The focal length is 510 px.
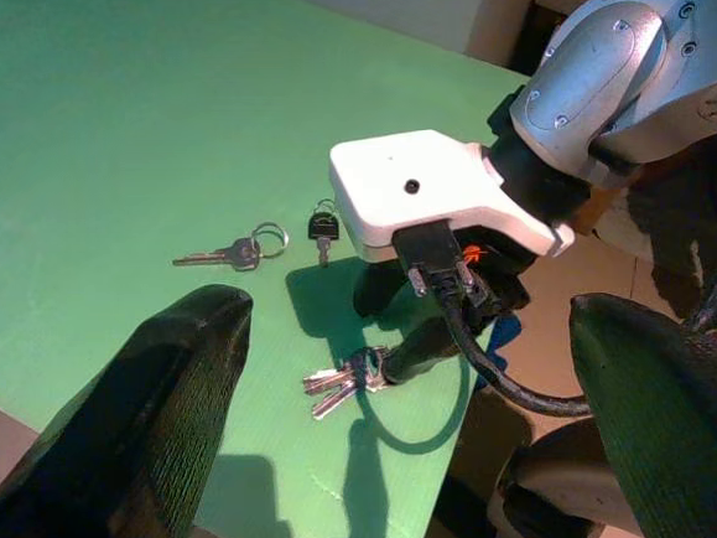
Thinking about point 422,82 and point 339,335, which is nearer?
point 339,335

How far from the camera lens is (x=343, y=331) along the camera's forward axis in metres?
0.296

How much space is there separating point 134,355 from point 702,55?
17.6cm

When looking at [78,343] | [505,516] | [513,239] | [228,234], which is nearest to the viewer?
[513,239]

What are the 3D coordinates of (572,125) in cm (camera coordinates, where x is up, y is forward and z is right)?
(5.2, 18.1, 7.8)

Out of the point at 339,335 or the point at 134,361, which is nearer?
the point at 134,361

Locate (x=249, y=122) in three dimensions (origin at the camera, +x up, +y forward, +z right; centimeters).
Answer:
(11.5, 39.8, -8.6)

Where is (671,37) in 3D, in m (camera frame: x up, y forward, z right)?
(0.075, 0.161, 0.102)

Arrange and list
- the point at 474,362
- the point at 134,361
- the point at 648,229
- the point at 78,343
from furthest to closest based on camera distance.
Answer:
the point at 648,229, the point at 78,343, the point at 474,362, the point at 134,361

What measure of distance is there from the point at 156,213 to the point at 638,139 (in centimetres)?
27.7

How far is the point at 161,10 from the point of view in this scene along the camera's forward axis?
0.482 meters

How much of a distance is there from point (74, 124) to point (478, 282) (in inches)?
12.67

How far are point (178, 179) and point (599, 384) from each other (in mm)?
319

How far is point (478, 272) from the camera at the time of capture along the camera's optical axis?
22.3 centimetres

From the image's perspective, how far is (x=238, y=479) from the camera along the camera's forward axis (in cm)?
24.2

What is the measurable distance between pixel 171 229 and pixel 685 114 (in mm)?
278

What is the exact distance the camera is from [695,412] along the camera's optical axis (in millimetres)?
65

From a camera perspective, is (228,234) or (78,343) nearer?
(78,343)

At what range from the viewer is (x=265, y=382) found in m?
0.271

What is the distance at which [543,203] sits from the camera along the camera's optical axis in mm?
200

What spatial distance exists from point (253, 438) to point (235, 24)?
0.402 metres

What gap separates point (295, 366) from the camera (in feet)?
0.915

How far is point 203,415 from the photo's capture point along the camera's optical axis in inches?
3.16
